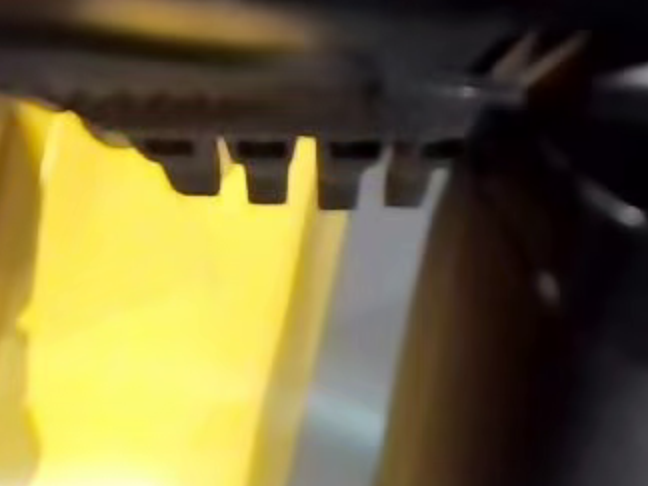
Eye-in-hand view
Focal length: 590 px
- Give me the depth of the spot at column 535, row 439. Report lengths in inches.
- 2.2 inches
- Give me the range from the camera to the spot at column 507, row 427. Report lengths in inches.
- 2.3 inches
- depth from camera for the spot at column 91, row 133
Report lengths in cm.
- 13.6 centimetres
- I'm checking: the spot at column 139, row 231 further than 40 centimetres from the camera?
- no
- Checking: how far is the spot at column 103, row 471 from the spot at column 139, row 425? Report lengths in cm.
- 2.2 centimetres
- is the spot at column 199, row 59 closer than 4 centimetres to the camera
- no
